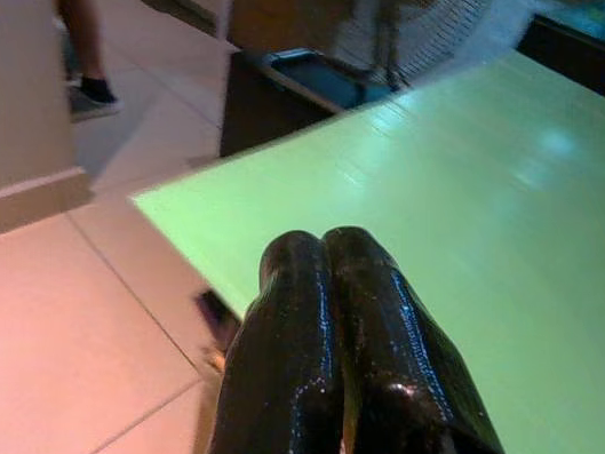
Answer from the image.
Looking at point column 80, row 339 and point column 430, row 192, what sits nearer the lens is point column 430, row 192.
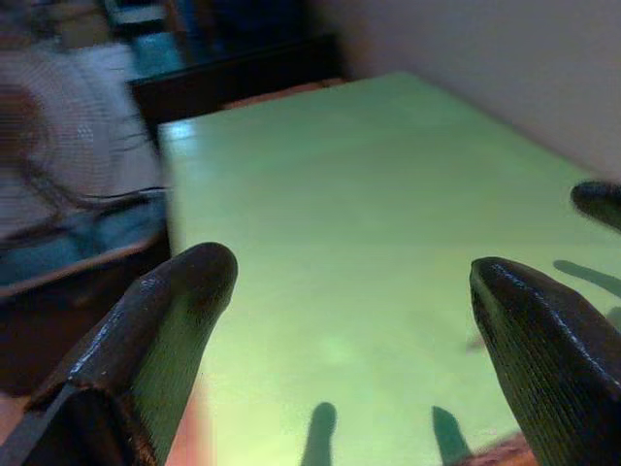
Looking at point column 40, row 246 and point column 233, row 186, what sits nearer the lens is point column 233, row 186.
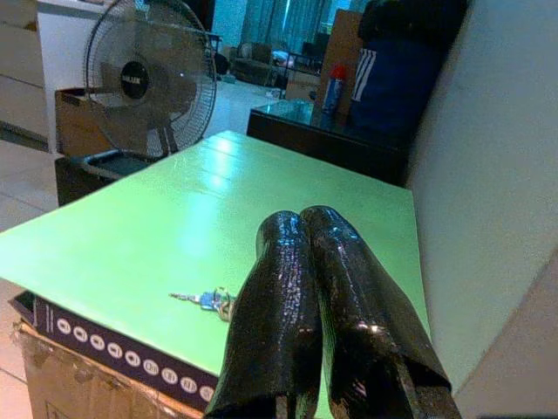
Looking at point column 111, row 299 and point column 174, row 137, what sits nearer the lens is point column 111, row 299.
